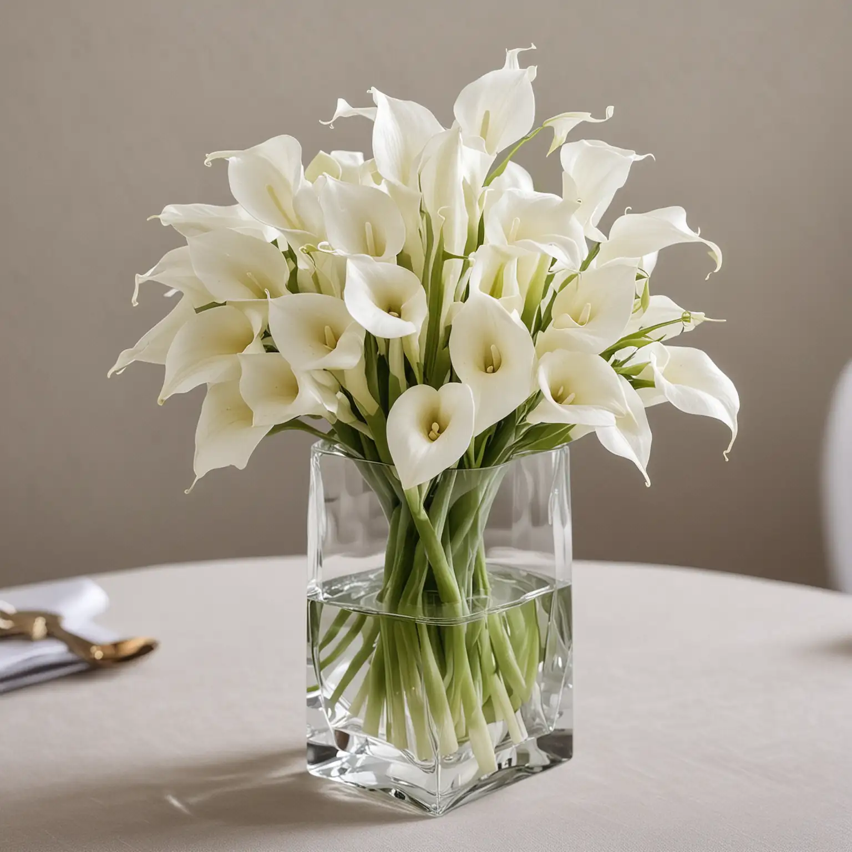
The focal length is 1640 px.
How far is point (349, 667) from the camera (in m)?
0.983
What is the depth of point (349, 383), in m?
0.927
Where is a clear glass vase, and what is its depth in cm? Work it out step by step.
Location: (440, 626)
Edges: (429, 813), (447, 470)
Span in pixels = sqrt((447 - 429)^2 + (813 - 470)^2) = 343 px
Physical span ≈ 20.4 cm
Distance = focal length * physical span / span in pixels = 1640 * 20.4 / 343 = 97.5 cm
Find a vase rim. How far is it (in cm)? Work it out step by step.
Location: (346, 453)
Edges: (311, 451), (567, 451)
Span in pixels = 567 - 311 = 256 px
Physical span ≈ 15.5 cm
Distance = focal length * physical span / span in pixels = 1640 * 15.5 / 256 = 99.3 cm
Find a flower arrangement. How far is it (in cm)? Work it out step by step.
Location: (427, 346)
Edges: (397, 101), (484, 770)
Span in pixels = sqrt((484 - 397)^2 + (770 - 101)^2) = 675 px
Physical span ≈ 38.2 cm
Distance = focal length * physical span / span in pixels = 1640 * 38.2 / 675 = 92.8 cm
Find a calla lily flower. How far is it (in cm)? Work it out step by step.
Location: (491, 359)
Edges: (479, 294), (501, 418)
Span in pixels = sqrt((501 - 479)^2 + (418 - 294)^2) = 126 px
Physical span ≈ 6.8 cm
Distance = focal length * physical span / span in pixels = 1640 * 6.8 / 126 = 88.5 cm
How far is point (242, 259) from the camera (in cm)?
92.7
